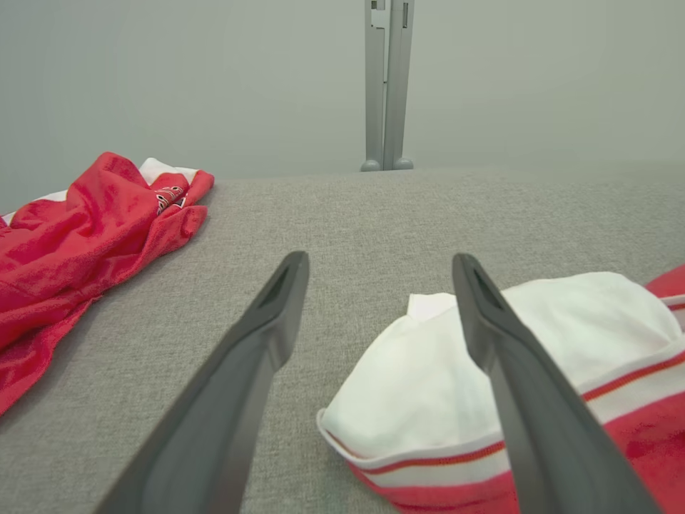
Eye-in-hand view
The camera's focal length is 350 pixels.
Give me the depth of the sleeve seen at <570, 329>. Use mm. Answer in JSON.
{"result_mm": 142}
Give me the depth of pixel <238, 184>. Use mm. Answer in JSON.
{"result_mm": 363}
Give me the depth of pixel <450, 368>. Use mm. Answer in JSON.
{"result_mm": 137}
